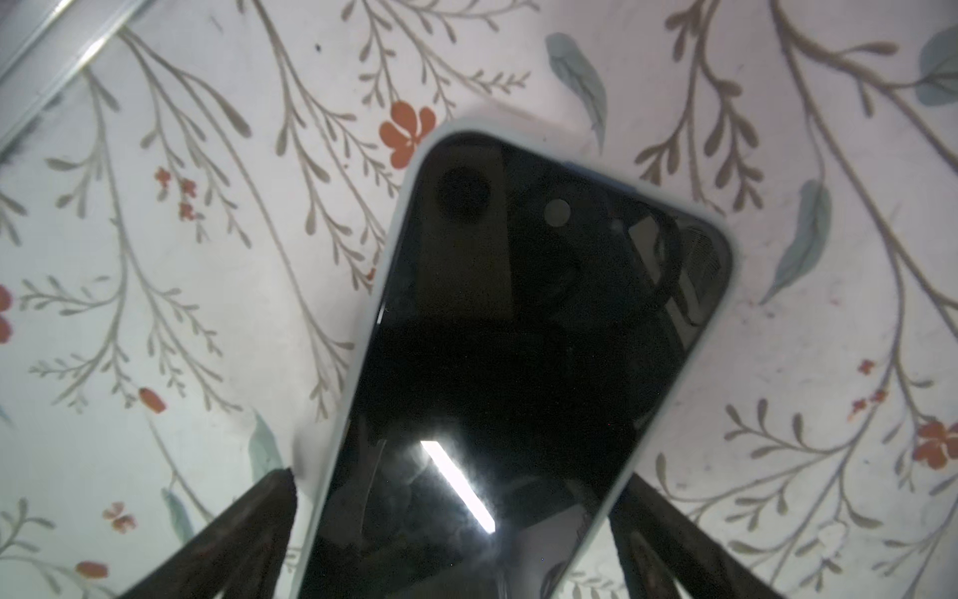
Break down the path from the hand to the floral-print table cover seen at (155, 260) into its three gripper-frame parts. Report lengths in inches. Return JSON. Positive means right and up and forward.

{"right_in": -3.0, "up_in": 2.2, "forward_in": 0.7}

